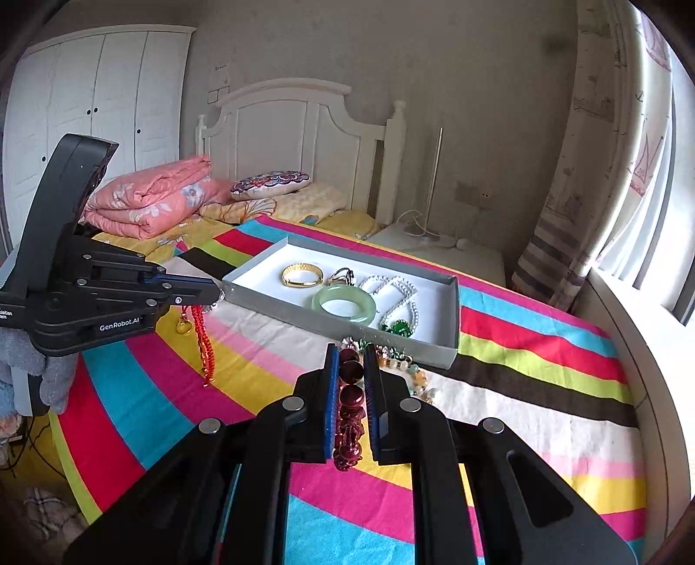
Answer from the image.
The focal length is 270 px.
Query: Where along the depth axis is the point at <366, 61>, counting from the camera?
Result: 93.1 cm
Query: Which object lies further away from the lens, the point at <462, 387> or the point at <286, 94>?
Result: the point at <286, 94>
Query: If you measured from the camera, how much farther would the point at <437, 274> be than the point at <134, 264>?
Result: 24.3 cm
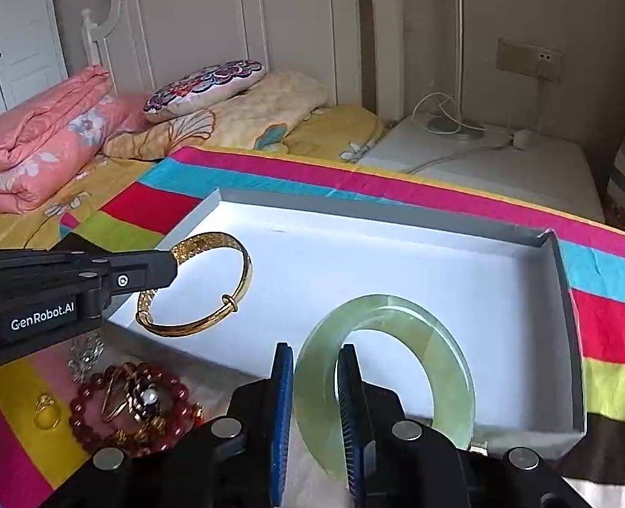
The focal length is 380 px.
Query: Where along the depth axis is the point at <153, 66>, counting from the camera?
Result: 137.2 cm
Query: Which object lies further away from the lens, the point at <118, 114> or the point at <63, 7>?
Result: the point at <63, 7>
Query: If you measured from the camera, how much farther would the point at <541, 163> be than the point at <596, 245>?
Result: 45.4 cm
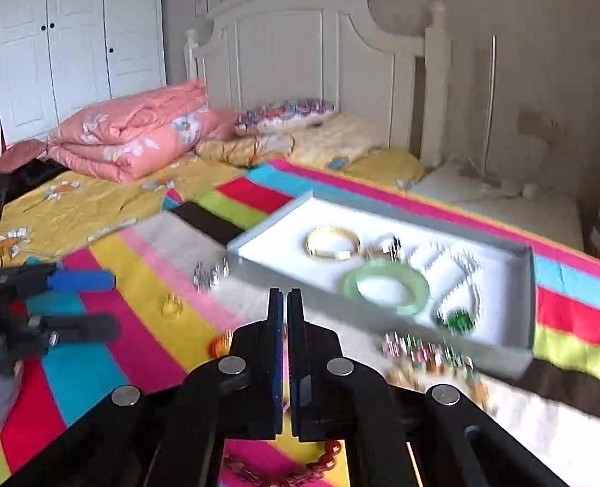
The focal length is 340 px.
Query: Where along the depth axis is the point at <124, 162>, counting from the camera?
Result: 100.2 cm
Query: Which object lies further away from the lens, the point at <316, 324> or the point at <64, 438>?
Result: the point at <316, 324>
Query: If you measured from the camera, how much farther would the point at <120, 242> be than the point at <415, 290>?
Result: 9.9 cm
